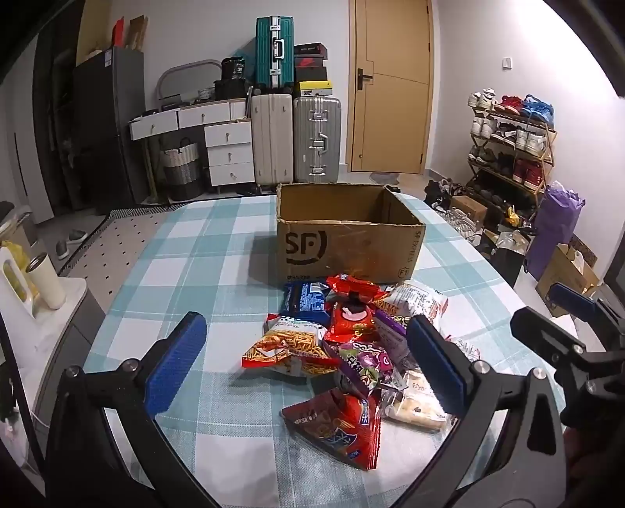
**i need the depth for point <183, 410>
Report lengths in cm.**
18.3 centimetres or so.

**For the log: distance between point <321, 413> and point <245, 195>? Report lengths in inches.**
Best guess: 69.7 inches.

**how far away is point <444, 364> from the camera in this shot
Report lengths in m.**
Point <444, 364> sits about 0.065 metres away.

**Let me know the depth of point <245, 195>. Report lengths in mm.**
Close to 1782 millimetres.

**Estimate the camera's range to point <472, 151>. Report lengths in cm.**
Estimated at 138.3 centimetres.

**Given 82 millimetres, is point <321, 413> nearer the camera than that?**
No

